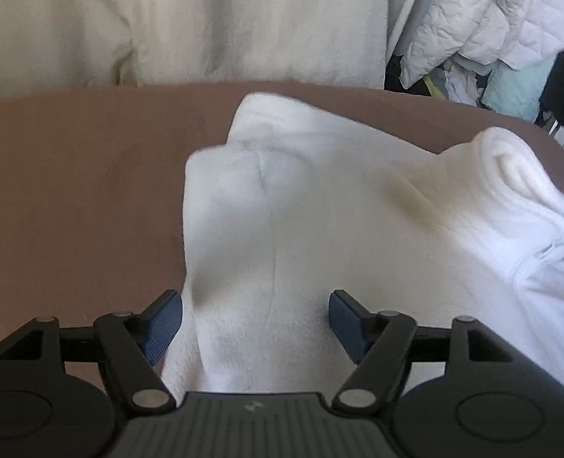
what's the real distance the spot at (x=64, y=16) to the spot at (x=351, y=81)
In inches, please. -> 20.3 inches
Tell me which of the spot at (x=351, y=81) and the spot at (x=98, y=179) is more distant from the lens. -> the spot at (x=351, y=81)
What is the distance between the camera and the spot at (x=503, y=365) in inches? -> 2.7 inches
How far does the spot at (x=392, y=383) sit from the spot at (x=503, y=365) in inches? -> 1.2 inches
Compute the depth of the spot at (x=392, y=383) in camera coordinates. In inches, please. -> 2.7 inches
For the spot at (x=64, y=16) and the spot at (x=45, y=159), whose distance to the camera is larger? -> the spot at (x=64, y=16)
